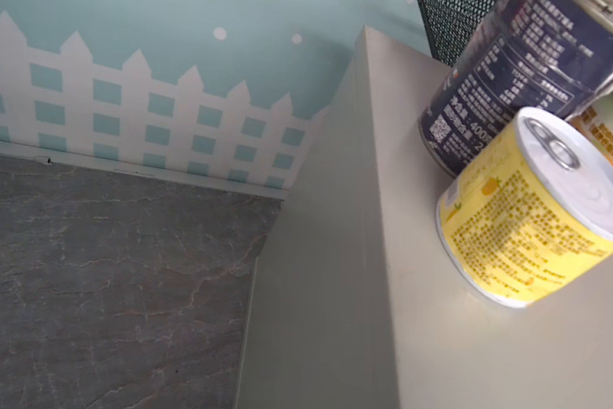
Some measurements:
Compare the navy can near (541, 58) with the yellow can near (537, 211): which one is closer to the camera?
yellow can
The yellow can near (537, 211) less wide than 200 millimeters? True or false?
True.
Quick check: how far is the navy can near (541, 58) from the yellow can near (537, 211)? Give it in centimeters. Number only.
7.5
